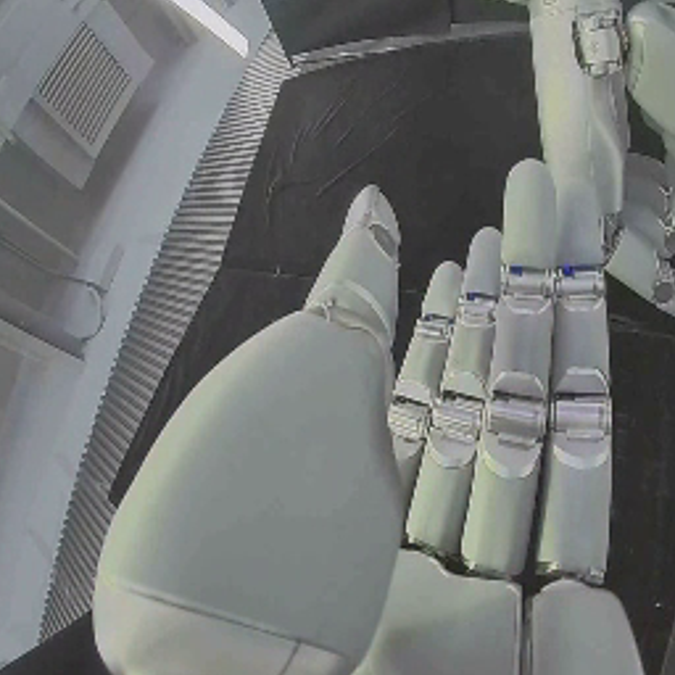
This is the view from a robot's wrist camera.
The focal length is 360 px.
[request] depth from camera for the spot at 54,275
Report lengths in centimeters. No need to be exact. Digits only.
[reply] 176
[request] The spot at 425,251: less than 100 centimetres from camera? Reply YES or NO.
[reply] YES
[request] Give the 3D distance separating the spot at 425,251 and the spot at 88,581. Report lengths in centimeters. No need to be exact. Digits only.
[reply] 148
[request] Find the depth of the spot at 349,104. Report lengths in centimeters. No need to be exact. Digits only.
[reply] 117
